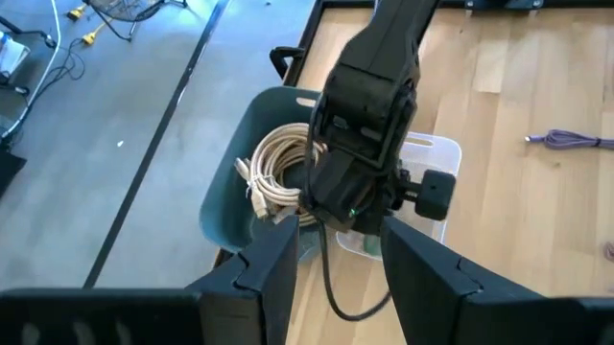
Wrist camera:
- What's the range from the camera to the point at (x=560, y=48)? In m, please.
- Somewhere near 0.533 m.
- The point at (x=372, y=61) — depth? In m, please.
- The camera is 0.264 m from the point at (x=372, y=61).
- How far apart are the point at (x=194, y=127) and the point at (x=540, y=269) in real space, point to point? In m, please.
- ~1.827 m
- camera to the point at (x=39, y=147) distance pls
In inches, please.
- About 88.7 in.
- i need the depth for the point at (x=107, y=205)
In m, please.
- Roughly 1.845 m.
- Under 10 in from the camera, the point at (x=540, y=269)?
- no
